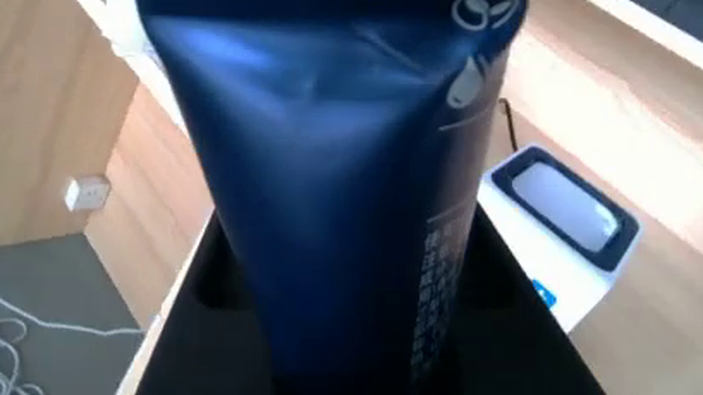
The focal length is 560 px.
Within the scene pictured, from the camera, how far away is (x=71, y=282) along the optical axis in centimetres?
135.1

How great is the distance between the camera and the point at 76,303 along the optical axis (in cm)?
131.4

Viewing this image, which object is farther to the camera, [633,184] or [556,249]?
[633,184]

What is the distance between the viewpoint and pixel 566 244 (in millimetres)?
331

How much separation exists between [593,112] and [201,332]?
27.42 inches

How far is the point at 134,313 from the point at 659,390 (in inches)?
47.22

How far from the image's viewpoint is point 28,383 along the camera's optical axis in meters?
1.134

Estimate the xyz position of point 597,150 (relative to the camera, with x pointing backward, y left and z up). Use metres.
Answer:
(-0.694, -0.287, 0.057)

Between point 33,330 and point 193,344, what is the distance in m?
1.365

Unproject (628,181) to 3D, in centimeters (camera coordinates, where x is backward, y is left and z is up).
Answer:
(-67.8, -31.3, 2.0)

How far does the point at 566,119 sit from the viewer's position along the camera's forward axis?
0.712m

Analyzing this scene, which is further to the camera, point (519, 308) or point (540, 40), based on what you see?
point (540, 40)

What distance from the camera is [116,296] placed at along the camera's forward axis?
1.377 meters

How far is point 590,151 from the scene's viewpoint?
0.700 meters

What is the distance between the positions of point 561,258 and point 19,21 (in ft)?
3.385

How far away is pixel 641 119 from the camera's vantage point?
66.1 cm

